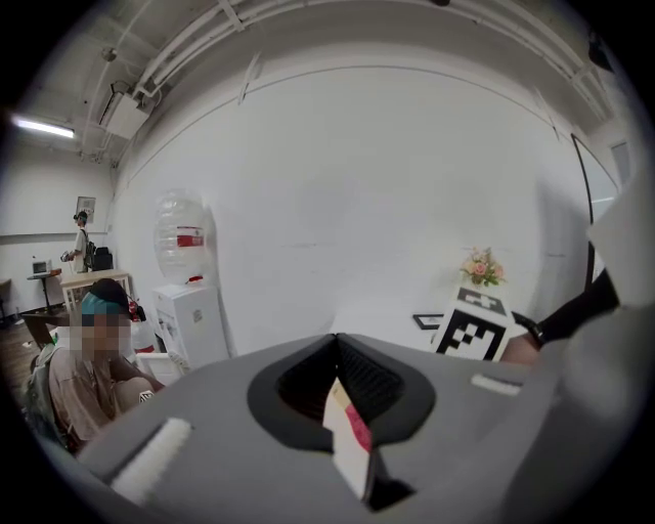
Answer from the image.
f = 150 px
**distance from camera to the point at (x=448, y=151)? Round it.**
Around 0.49 m.

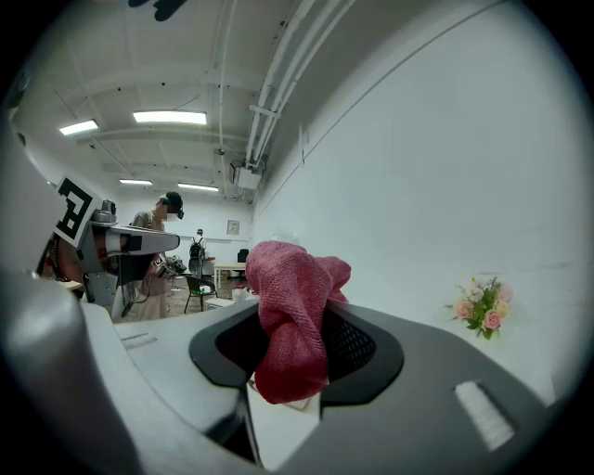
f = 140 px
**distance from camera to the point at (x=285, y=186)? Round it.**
Around 1.89 m.

